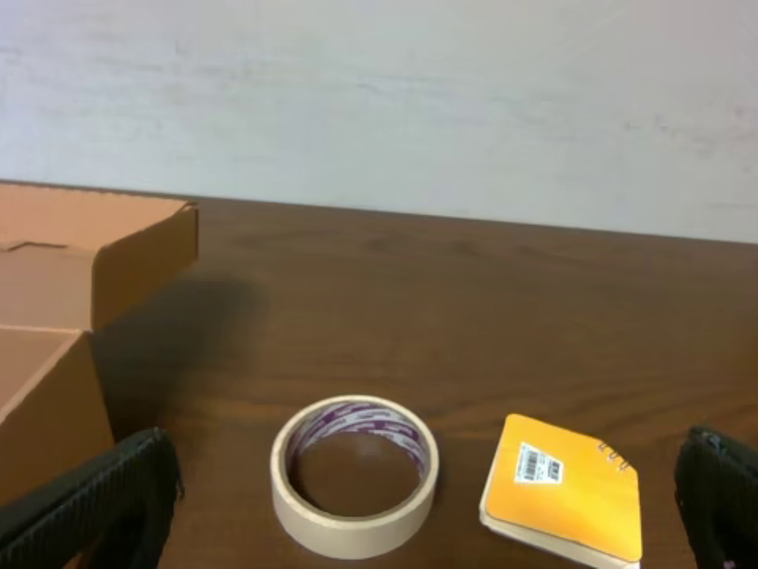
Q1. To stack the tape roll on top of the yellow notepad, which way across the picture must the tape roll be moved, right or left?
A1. Right

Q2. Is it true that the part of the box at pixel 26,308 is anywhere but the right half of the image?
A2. Yes

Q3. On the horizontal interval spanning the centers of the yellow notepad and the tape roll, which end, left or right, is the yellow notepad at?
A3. Right

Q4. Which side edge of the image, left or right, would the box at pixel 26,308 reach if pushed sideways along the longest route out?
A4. Right

